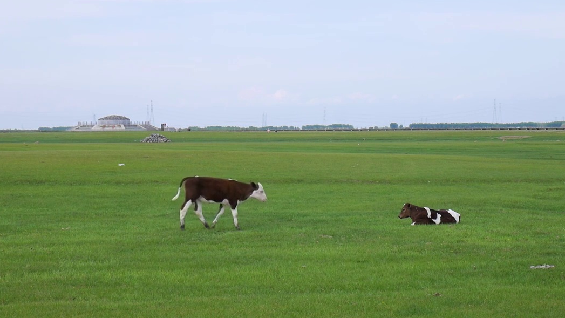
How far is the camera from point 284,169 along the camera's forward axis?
134 feet

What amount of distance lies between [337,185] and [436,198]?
6277 millimetres

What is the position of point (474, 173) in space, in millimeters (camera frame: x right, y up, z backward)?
(11882, -903, -39402)

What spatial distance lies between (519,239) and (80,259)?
11340 mm

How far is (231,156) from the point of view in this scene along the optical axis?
1987 inches

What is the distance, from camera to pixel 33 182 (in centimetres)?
3296

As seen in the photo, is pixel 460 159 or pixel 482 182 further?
pixel 460 159

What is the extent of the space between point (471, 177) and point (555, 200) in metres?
9.61

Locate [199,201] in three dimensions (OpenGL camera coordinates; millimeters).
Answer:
(-2565, -1316, -19505)

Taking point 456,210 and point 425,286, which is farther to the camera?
point 456,210

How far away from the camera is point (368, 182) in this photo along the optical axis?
116 ft

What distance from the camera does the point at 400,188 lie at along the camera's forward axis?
107ft

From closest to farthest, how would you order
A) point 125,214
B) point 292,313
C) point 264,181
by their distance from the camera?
point 292,313 → point 125,214 → point 264,181

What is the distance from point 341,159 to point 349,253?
3433 cm

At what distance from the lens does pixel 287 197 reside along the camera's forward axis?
29040 millimetres

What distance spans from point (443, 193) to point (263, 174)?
1150 centimetres

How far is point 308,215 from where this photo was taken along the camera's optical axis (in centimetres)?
2301

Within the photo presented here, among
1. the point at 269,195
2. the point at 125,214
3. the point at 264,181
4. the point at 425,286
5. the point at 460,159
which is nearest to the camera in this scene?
the point at 425,286

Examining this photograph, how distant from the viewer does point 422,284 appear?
12284mm

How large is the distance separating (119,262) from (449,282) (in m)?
7.23

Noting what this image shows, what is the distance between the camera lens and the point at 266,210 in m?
24.6

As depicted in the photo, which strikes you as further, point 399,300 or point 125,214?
point 125,214

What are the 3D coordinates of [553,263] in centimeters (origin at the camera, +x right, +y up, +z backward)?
(593, -229, -1394)
